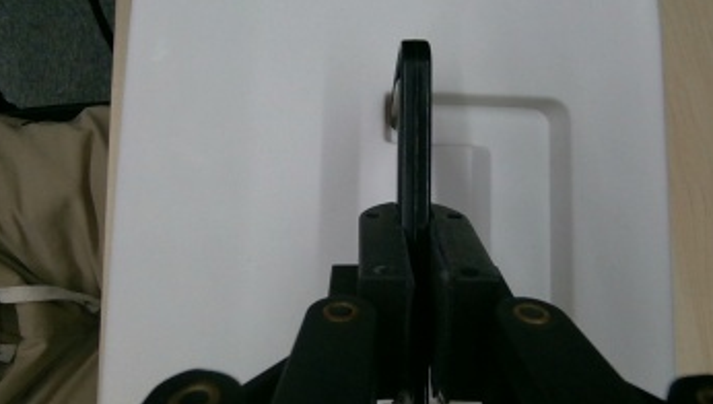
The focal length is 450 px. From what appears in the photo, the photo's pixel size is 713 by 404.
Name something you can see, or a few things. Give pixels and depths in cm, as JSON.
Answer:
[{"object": "black carrying handle", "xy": [415, 122], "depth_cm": 9.4}]

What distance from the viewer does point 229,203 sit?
0.168m

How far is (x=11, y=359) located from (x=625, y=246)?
1.507 ft

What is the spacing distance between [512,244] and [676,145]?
244 millimetres

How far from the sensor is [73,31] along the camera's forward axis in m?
1.052

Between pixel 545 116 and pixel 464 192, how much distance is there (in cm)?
4.3

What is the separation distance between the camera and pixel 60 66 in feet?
3.403

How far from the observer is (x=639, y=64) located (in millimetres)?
169

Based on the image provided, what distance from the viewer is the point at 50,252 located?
0.385 meters

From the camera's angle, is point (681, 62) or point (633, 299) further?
point (681, 62)

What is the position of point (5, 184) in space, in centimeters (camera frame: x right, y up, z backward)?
(-29.3, 1.5, -37.6)

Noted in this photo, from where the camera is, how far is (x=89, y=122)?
406 mm

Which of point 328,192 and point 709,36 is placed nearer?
point 328,192

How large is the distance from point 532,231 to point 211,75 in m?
0.135

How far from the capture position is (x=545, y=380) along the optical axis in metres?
0.056

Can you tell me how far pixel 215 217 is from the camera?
167 mm

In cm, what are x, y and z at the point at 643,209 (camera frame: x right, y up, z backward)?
(10.7, -0.3, -16.4)

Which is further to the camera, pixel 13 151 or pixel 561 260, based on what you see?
pixel 13 151
